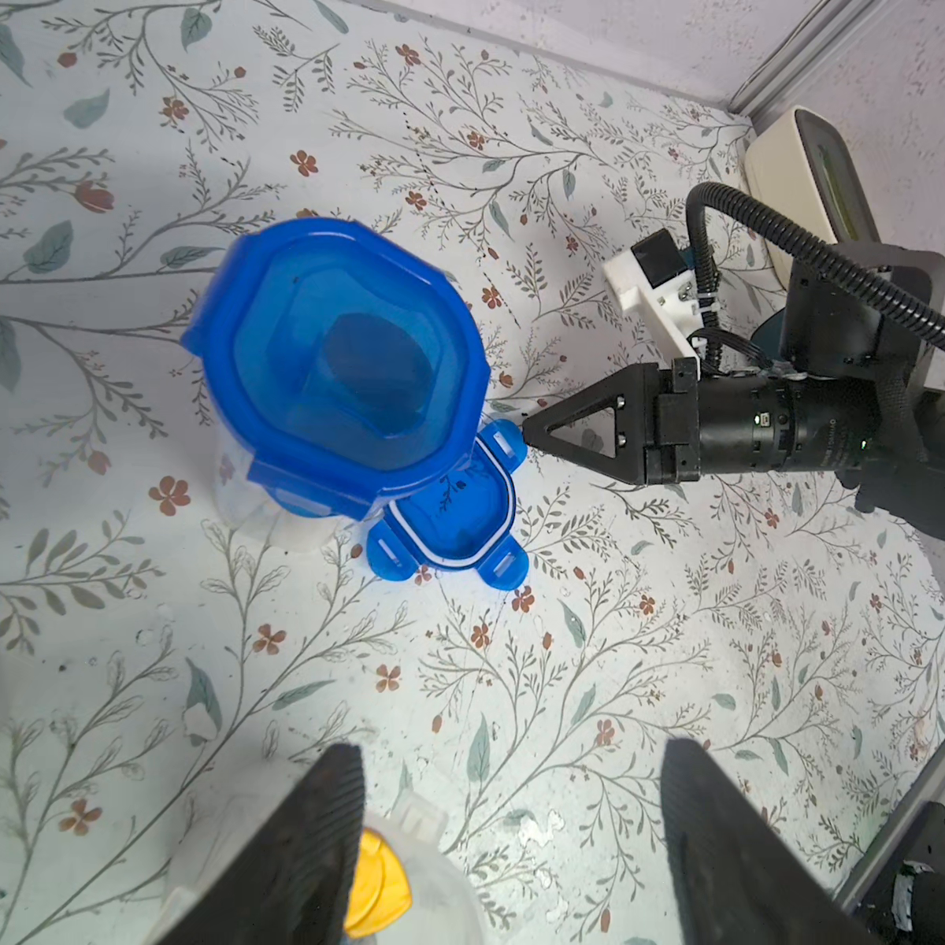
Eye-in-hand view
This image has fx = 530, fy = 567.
For my lab report, what is the width of the lid at pixel (335, 336)?
Options: 3 inches | 6 inches | 10 inches
3 inches

What's the camera depth reading for the lid at pixel (335, 336)?
Options: 12 inches | 7 inches | 21 inches
7 inches

